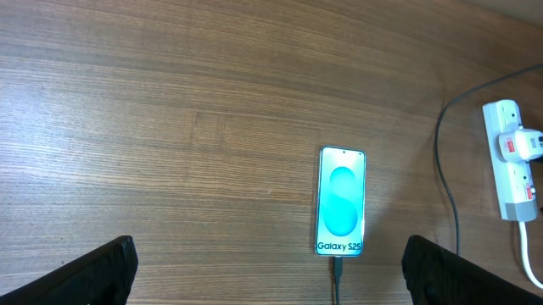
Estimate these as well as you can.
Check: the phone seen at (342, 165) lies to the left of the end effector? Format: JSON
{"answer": false}
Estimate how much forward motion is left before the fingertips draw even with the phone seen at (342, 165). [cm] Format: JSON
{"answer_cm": 27}
